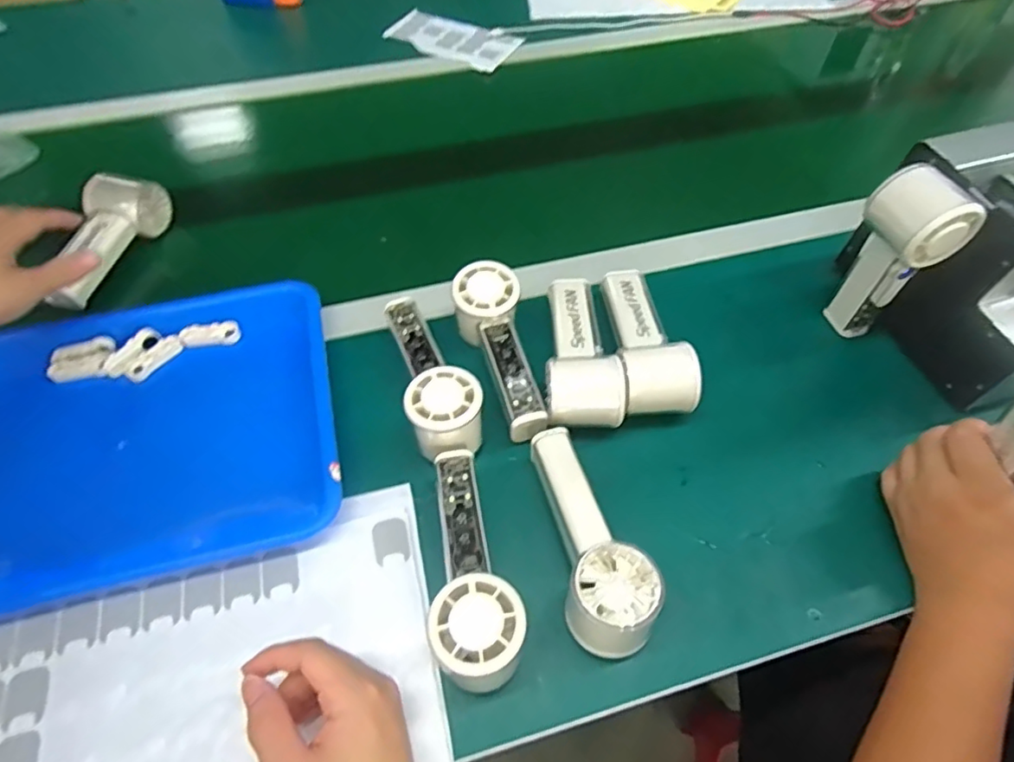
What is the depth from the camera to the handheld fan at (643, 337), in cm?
50.4
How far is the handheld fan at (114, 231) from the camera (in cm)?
57.8
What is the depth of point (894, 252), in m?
0.456
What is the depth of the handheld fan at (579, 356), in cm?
49.6
